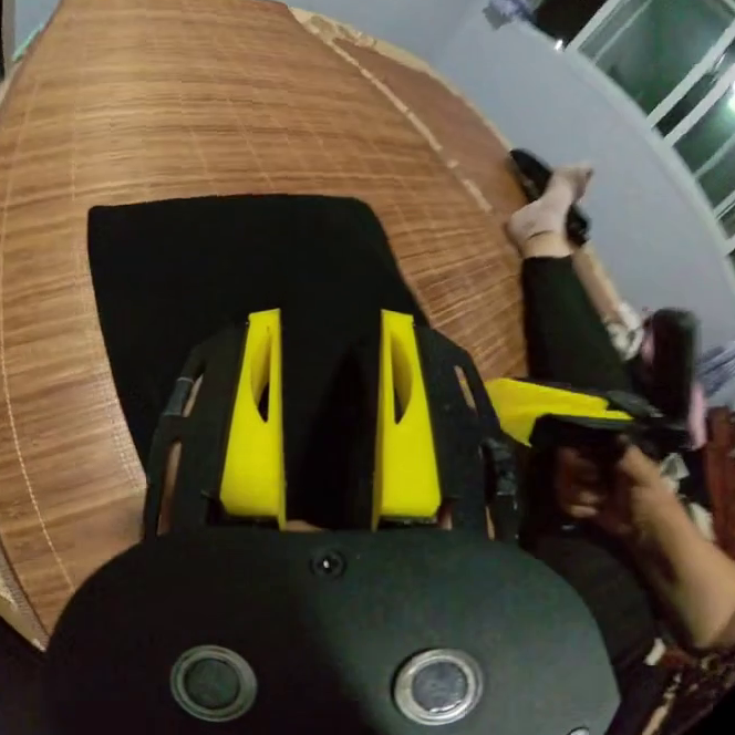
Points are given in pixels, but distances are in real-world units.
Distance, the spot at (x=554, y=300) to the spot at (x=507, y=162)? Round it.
about 91 centimeters
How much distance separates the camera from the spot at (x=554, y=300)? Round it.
about 56 centimeters
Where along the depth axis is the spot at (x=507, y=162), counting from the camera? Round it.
about 107 centimeters
